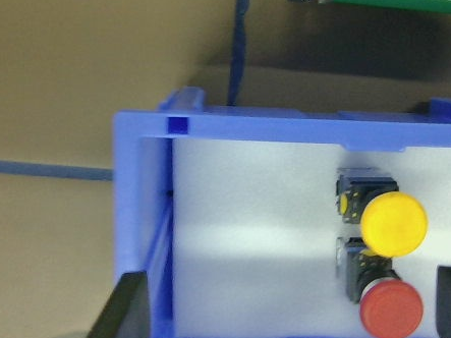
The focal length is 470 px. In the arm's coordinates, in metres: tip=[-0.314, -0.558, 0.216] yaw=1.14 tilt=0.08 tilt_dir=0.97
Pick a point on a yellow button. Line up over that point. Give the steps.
Yellow button: pixel (393, 223)
Where the gripper would land: (253, 163)
Error right in the picture: about 0.075 m
Error up in the picture: about -0.019 m
Picture right, in the arm's axes = (cos(yaw), sin(yaw)) = (cos(1.14), sin(1.14)) = (0.418, 0.909)
Picture up, in the arm's axes = (-sin(yaw), cos(yaw)) = (-0.909, 0.418)
Move = error right * picture right + error up * picture up = 0.075 * (0.418, 0.909) + (-0.019) * (-0.909, 0.418) = (0.049, 0.060) m
New position = tip + move = (-0.314, -0.558) + (0.049, 0.060) = (-0.265, -0.498) m
Distance to move = sqrt(0.049^2 + 0.060^2) = 0.077 m
Lined up before moving (within 0.02 m)? 0.077 >= 0.02, so no
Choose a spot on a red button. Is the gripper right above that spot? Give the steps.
Red button: pixel (391, 308)
Where the gripper would land: (253, 163)
Error right in the picture: about 0.074 m
Error up in the picture: about -0.070 m
Picture right, in the arm's axes = (cos(yaw), sin(yaw)) = (cos(1.14), sin(1.14)) = (0.418, 0.909)
Picture up, in the arm's axes = (-sin(yaw), cos(yaw)) = (-0.909, 0.418)
Move = error right * picture right + error up * picture up = 0.074 * (0.418, 0.909) + (-0.070) * (-0.909, 0.418) = (0.095, 0.038) m
New position = tip + move = (-0.314, -0.558) + (0.095, 0.038) = (-0.219, -0.520) m
Distance to move = sqrt(0.095^2 + 0.038^2) = 0.102 m
Lined up (within 0.02 m)? 0.102 >= 0.02, so no
